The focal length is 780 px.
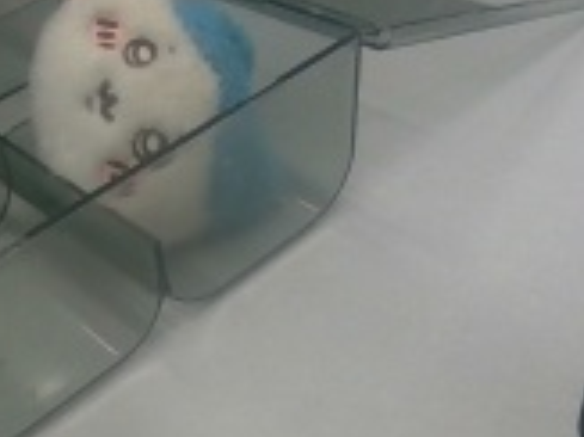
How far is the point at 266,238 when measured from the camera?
182mm

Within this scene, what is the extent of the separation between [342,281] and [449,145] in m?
0.058

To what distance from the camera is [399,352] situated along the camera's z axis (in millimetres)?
164

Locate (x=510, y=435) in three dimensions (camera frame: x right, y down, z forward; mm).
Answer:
(39, 40, 148)

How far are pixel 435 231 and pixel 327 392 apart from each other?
55 millimetres

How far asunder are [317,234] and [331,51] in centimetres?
4.5

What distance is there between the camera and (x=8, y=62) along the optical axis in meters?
0.258

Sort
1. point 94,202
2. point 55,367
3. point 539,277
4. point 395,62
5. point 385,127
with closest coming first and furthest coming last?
point 94,202, point 55,367, point 539,277, point 385,127, point 395,62

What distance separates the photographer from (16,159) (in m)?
0.183

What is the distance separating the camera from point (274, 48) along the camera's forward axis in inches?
7.50

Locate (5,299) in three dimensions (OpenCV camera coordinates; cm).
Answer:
(-4.9, 1.4, 12.8)

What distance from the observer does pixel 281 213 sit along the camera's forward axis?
182mm

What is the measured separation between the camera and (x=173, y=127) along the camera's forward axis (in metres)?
0.171

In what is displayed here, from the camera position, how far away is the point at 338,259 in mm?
185

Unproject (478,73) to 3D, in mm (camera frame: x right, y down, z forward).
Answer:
(52, -41, 245)

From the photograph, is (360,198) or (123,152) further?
(360,198)

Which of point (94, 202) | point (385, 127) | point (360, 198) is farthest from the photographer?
point (385, 127)

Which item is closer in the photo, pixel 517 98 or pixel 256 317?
pixel 256 317

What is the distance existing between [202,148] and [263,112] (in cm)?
1.7

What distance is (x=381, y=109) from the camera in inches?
9.15

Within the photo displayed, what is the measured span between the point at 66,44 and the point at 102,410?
0.082m

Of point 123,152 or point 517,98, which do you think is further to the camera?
point 517,98
